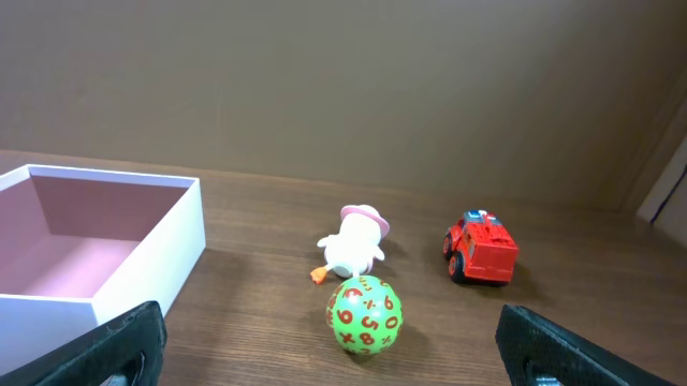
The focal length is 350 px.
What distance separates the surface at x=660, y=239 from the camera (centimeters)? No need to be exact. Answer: Approximately 54 centimeters
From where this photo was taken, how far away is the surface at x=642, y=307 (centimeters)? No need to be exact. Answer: Approximately 39 centimeters
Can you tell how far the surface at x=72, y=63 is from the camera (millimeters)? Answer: Approximately 554 millimeters
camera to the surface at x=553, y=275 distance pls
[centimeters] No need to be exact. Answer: Approximately 43 centimeters
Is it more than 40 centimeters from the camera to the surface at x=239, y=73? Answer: Yes
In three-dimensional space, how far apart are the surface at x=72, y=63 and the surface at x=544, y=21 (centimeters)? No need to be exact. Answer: Approximately 73 centimeters
